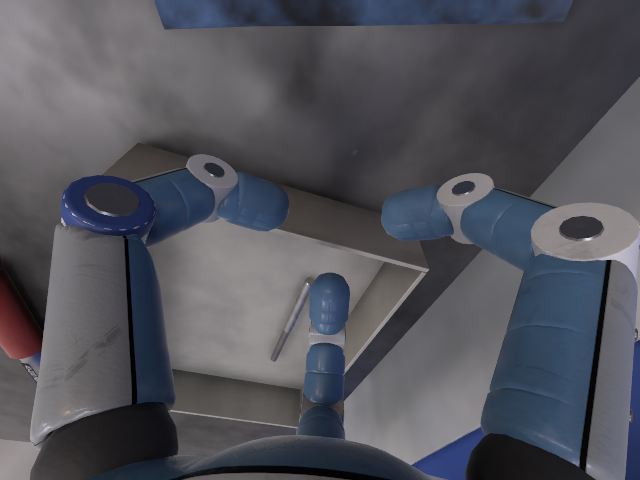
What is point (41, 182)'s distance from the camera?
219mm

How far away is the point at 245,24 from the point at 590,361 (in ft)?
0.61

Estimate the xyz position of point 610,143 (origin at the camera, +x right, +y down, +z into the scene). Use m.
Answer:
(0.391, -0.130, 0.417)

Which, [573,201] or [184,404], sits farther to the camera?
[573,201]

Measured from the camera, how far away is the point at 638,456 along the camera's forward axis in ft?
1.04

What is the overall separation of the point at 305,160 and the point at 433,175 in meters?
0.09

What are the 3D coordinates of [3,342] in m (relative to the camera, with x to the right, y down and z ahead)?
(-0.303, 0.098, 0.296)

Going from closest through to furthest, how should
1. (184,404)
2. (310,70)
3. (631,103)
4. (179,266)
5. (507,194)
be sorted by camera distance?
1. (507,194)
2. (310,70)
3. (179,266)
4. (184,404)
5. (631,103)

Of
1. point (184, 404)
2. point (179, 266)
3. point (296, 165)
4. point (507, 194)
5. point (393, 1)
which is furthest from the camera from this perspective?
point (184, 404)

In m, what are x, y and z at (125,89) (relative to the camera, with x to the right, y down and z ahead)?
(-0.112, -0.087, 0.179)

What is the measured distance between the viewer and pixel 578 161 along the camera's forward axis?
17.91 inches

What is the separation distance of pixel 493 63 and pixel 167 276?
0.28 m

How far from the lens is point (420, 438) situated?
63.5cm

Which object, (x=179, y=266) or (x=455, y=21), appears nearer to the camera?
(x=455, y=21)

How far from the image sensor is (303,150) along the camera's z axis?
0.20m

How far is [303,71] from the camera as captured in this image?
17.2cm

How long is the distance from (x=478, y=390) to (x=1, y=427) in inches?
32.18

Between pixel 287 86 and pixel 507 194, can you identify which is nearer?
pixel 507 194

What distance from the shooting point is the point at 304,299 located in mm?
279

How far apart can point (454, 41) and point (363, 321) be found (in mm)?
210

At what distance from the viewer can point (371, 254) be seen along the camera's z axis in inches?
7.59

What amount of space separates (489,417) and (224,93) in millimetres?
191

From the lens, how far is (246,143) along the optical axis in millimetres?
199
